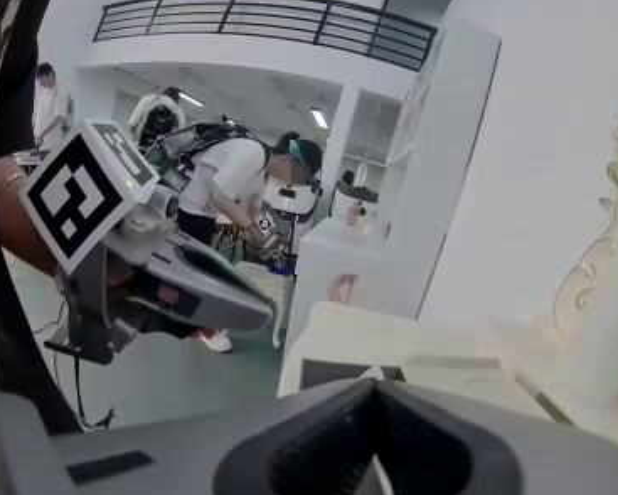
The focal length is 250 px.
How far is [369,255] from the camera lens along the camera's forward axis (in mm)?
1049

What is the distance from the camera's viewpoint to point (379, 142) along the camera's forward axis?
3.378m

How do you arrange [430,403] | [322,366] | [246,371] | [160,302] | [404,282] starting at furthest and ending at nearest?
[246,371], [404,282], [322,366], [160,302], [430,403]

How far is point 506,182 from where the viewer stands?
1.856 feet

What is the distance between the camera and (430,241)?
98.8 centimetres

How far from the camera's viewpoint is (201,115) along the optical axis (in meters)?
4.406

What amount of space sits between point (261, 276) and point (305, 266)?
44.3 cm

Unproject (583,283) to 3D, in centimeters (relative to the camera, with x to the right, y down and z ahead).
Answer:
(40.6, 5.2, 23.8)

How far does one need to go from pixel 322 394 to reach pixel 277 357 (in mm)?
1477

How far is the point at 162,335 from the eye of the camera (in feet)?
4.643

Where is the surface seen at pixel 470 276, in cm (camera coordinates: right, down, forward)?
(48.6, 8.9, 66.4)

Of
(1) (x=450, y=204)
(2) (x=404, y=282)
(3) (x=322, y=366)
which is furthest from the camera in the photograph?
(2) (x=404, y=282)

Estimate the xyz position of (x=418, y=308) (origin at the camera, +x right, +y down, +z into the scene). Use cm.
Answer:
(48.8, 28.4, 106.0)

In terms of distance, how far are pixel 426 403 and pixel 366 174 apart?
380.6 centimetres

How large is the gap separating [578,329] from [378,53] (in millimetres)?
3844

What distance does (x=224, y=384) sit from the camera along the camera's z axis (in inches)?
46.02

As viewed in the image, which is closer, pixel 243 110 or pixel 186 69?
pixel 186 69

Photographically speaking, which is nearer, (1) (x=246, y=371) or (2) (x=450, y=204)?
(2) (x=450, y=204)

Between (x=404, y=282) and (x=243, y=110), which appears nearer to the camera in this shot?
(x=404, y=282)

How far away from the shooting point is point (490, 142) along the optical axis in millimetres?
713

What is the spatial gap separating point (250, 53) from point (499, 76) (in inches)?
134.31

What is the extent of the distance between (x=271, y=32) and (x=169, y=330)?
4199 millimetres

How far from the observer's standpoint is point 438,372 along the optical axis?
0.745ft
